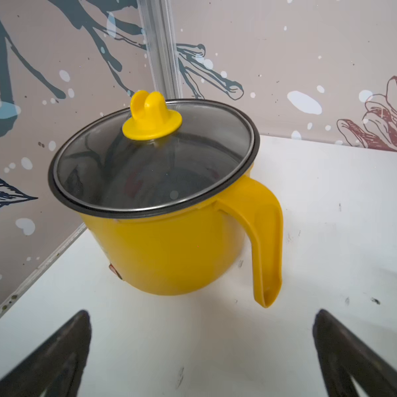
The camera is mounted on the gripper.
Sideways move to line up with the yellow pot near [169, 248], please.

Left: 2.1 cm

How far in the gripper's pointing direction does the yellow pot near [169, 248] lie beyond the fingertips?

6.1 cm

